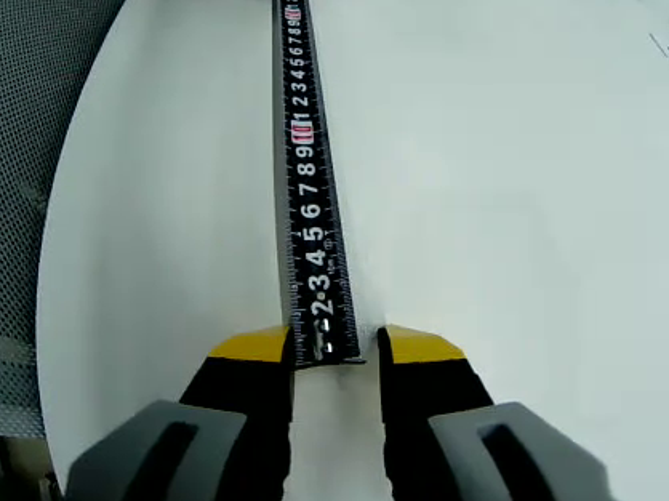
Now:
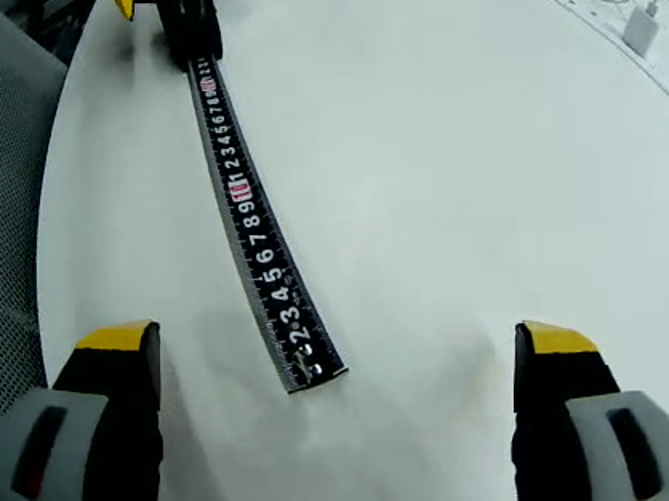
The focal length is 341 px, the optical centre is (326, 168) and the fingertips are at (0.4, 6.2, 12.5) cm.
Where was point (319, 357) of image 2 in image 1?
[336, 337]
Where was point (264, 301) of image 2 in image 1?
[296, 260]
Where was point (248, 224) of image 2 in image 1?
[302, 171]
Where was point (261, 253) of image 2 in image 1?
[307, 207]
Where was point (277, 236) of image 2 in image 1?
[330, 193]
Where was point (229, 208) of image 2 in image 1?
[285, 148]
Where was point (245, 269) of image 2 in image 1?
[285, 218]
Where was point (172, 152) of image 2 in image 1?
[236, 72]
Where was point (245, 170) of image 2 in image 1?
[313, 112]
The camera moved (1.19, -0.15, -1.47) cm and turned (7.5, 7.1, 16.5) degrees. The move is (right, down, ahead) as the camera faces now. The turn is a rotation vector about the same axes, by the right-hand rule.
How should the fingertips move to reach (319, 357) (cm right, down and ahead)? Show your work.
Same point in image 1: (336, 337)
Lens distortion: too large to triangulate
Depth ≈ 12.0 cm
Right of the camera ≈ -0.3 cm
Down from the camera ≈ 7.4 cm
From the fingertips = (right, down, depth) - fingertips = (-0.3, 7.4, 12.0) - (0.4, 6.2, 12.5) = (-0.7, 1.2, -0.5) cm
Between the fingers? maybe
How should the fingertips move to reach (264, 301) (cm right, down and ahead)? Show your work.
Same point in image 1: (296, 260)
Lens distortion: too large to triangulate
Depth ≈ 13.6 cm
Right of the camera ≈ -2.6 cm
Down from the camera ≈ 5.7 cm
From the fingertips = (right, down, depth) - fingertips = (-2.6, 5.7, 13.6) - (0.4, 6.2, 12.5) = (-3.0, -0.5, 1.1) cm
Between the fingers? maybe
